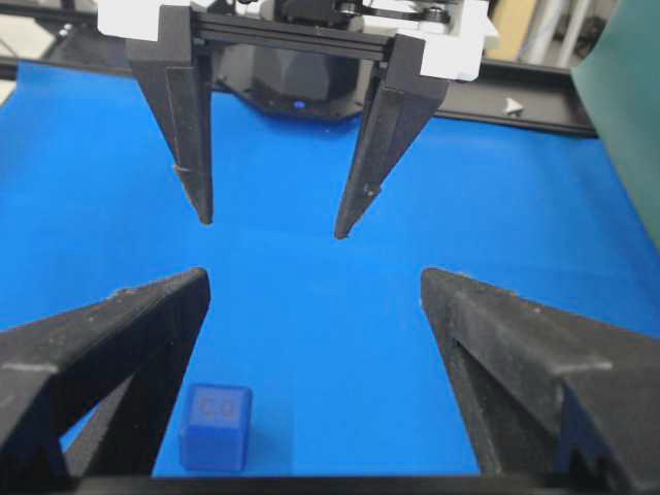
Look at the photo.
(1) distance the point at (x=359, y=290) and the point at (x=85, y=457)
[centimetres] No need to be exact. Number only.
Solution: 44
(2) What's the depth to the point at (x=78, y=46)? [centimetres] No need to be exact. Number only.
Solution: 80
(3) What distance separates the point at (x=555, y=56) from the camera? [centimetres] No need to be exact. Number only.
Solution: 244
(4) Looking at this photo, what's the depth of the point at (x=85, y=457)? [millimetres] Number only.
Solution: 117
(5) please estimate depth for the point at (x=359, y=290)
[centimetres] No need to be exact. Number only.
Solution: 55
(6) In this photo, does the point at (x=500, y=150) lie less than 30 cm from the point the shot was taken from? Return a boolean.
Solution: false
